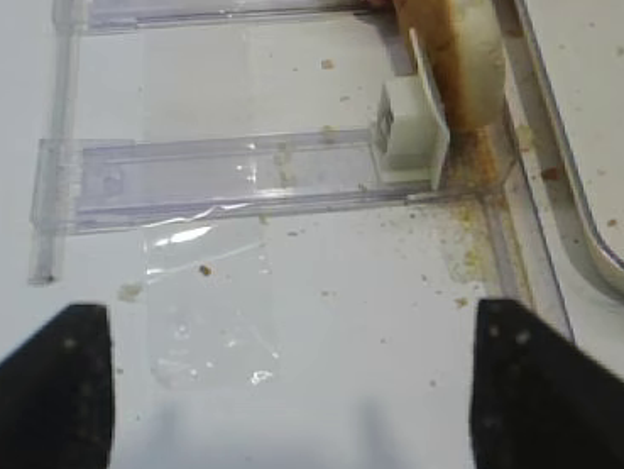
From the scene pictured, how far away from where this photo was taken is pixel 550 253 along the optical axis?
30.4 centimetres

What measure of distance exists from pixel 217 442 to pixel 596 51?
0.223 metres

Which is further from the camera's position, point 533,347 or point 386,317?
point 386,317

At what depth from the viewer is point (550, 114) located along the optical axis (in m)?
0.324

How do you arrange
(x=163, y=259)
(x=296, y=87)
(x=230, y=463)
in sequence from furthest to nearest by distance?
(x=296, y=87)
(x=163, y=259)
(x=230, y=463)

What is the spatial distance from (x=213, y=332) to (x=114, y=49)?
14.3cm

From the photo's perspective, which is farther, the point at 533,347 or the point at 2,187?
the point at 2,187

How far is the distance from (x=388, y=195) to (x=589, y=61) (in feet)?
0.355

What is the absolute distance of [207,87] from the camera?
1.141ft

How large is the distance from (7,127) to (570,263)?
224mm

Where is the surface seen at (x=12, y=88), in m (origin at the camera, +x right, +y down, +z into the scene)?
(-0.126, -0.061, 0.342)

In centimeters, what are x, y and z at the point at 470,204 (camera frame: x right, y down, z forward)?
(6.0, -1.2, 31.7)

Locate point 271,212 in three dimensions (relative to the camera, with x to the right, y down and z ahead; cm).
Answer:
(-1.5, -0.8, 31.5)

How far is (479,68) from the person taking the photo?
0.288 m

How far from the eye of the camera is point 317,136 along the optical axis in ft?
1.099

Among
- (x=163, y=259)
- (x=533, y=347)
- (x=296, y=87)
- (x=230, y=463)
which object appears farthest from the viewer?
(x=296, y=87)

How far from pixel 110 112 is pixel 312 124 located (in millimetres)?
83

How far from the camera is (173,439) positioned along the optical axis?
268 millimetres

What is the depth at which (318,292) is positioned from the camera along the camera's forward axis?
0.297 m

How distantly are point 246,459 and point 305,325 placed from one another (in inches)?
1.94

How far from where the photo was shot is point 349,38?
1.196ft

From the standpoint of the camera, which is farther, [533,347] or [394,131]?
[394,131]

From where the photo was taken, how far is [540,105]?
13.27 inches
